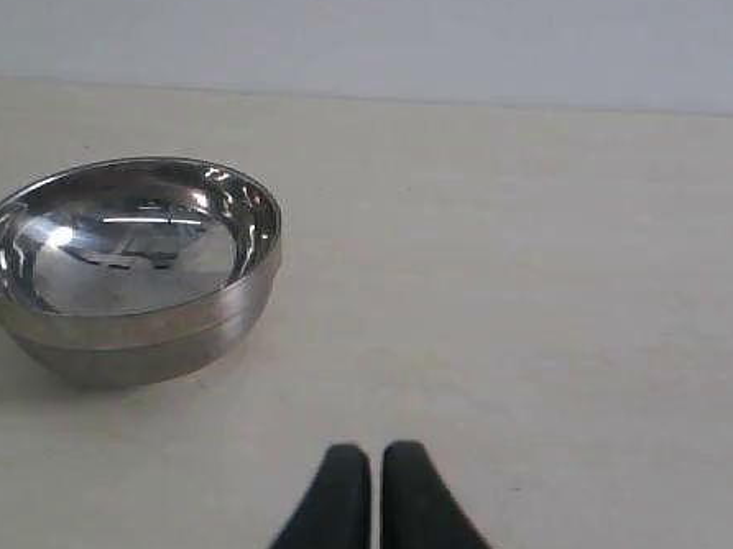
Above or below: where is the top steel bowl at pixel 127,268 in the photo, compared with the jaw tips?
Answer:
Above
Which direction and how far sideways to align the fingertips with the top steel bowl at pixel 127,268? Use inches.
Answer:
Left: 5.2 inches
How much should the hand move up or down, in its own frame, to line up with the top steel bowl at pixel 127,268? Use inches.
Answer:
Down: 2.8 inches
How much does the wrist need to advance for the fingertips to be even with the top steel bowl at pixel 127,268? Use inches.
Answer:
Approximately 12.2 inches
